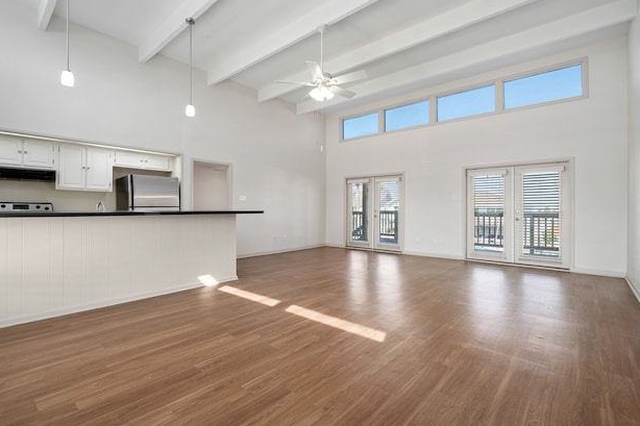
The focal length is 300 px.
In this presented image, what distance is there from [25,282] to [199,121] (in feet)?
13.8

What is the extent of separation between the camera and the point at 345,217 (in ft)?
28.8

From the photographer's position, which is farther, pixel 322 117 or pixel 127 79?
pixel 322 117

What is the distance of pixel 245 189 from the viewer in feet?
23.5

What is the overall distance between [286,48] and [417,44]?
2.18 meters

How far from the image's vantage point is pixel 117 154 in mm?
5351

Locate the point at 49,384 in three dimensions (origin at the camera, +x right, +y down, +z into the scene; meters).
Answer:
(-1.70, 1.08, 1.92)

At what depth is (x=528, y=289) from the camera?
13.9 feet

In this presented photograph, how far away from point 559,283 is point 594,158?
234cm

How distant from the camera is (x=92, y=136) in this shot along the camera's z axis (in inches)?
194

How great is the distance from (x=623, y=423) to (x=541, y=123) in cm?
553

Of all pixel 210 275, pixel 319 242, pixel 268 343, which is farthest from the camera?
pixel 319 242

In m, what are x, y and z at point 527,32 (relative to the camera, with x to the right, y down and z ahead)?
(3.45, -2.99, 4.99)

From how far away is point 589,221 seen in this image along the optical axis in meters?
5.20

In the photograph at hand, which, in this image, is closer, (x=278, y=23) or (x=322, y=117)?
(x=278, y=23)

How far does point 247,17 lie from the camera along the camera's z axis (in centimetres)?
464

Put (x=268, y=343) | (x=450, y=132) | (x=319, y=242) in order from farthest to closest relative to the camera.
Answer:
(x=319, y=242)
(x=450, y=132)
(x=268, y=343)

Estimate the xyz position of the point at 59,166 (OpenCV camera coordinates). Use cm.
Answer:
(-404, -73, 472)

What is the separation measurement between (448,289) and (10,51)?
6.94 metres

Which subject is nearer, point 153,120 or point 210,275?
point 210,275

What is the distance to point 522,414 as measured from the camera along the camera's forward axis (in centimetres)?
164

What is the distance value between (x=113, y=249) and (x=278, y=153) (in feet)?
16.4

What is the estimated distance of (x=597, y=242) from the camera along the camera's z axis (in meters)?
5.13
